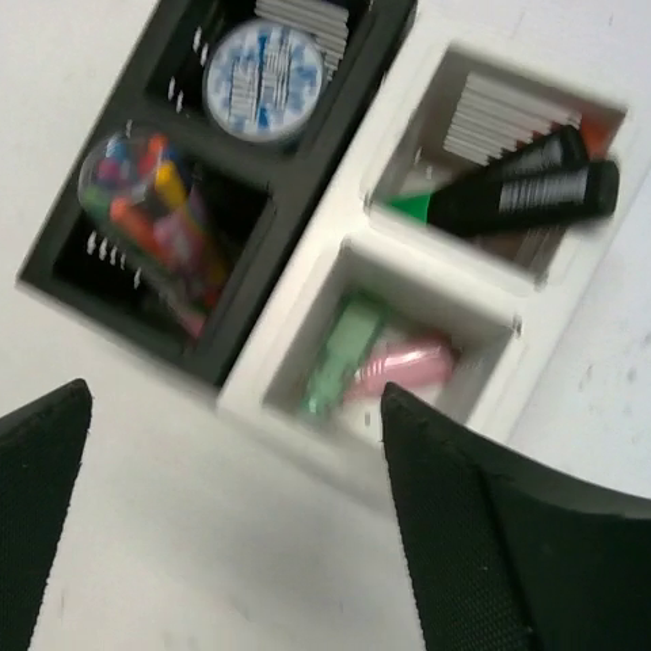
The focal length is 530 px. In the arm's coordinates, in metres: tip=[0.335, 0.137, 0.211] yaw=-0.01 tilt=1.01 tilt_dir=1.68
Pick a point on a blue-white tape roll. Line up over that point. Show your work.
Blue-white tape roll: at (266, 71)
Going straight down, the gripper lands at: (276, 393)
Error right in the picture ≈ -0.008 m
Error up in the picture ≈ 0.160 m
Picture right, in the arm's axes = (cos(yaw), sin(yaw)) = (cos(-0.01), sin(-0.01)) = (1.000, -0.010)
Picture up, in the arm's axes = (-sin(yaw), cos(yaw)) = (0.010, 1.000)
Move = error right · picture right + error up · picture up = -0.008 · (1.000, -0.010) + 0.160 · (0.010, 1.000) = (-0.006, 0.160) m
Target = tip + move = (0.335, 0.137) + (-0.006, 0.160) = (0.329, 0.297) m
Length of the move = √((-0.006)² + 0.160²) = 0.160 m
Lined up before the move (within 0.02 m)? 0.160 ≥ 0.02, so no
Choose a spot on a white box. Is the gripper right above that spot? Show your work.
White box: at (465, 91)
Going straight down, the gripper lands at: (276, 393)
Error right in the picture ≈ 0.085 m
Error up in the picture ≈ 0.135 m
Picture right, in the arm's axes = (cos(yaw), sin(yaw)) = (cos(-0.01), sin(-0.01)) = (1.000, -0.010)
Picture up, in the arm's axes = (-sin(yaw), cos(yaw)) = (0.010, 1.000)
Move = error right · picture right + error up · picture up = 0.085 · (1.000, -0.010) + 0.135 · (0.010, 1.000) = (0.086, 0.134) m
Target = tip + move = (0.335, 0.137) + (0.086, 0.134) = (0.421, 0.271) m
Length of the move = √(0.086² + 0.134²) = 0.159 m
Lined up (within 0.02 m)? 0.159 ≥ 0.02, so no
